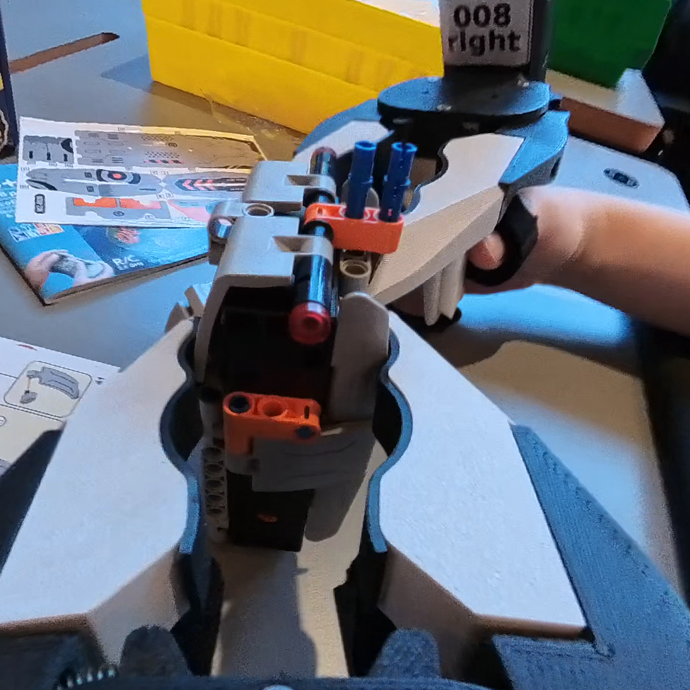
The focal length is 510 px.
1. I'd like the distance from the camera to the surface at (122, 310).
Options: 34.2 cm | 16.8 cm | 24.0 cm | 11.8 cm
24.0 cm
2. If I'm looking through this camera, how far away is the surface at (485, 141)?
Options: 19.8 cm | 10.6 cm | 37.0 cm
19.8 cm
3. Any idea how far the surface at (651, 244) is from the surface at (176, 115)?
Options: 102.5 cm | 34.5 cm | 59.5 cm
34.5 cm
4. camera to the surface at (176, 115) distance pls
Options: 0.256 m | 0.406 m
0.406 m
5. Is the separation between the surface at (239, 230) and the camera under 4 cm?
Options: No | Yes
No
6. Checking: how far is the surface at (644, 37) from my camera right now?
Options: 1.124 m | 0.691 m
0.691 m
